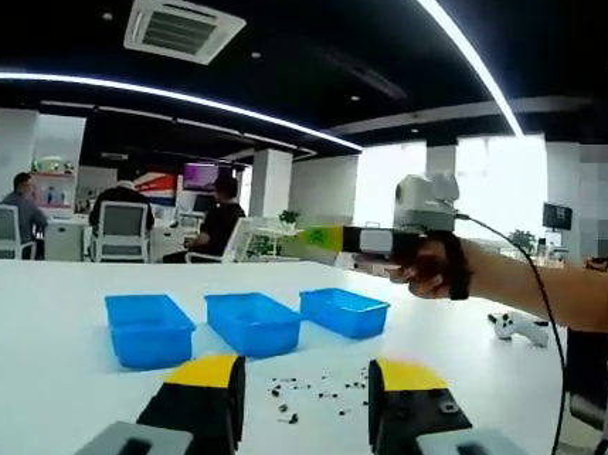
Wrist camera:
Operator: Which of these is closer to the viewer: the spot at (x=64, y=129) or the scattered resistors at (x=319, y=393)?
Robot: scattered resistors at (x=319, y=393)
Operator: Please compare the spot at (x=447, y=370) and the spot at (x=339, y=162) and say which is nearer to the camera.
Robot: spot at (x=447, y=370)
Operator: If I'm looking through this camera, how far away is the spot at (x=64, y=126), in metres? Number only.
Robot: 2.75
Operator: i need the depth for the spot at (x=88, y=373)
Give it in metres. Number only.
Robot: 0.27
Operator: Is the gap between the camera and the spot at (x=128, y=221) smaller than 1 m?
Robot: Nope
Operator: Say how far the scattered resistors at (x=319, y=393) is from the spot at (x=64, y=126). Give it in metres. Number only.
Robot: 4.18
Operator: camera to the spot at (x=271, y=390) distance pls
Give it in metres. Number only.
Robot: 0.33
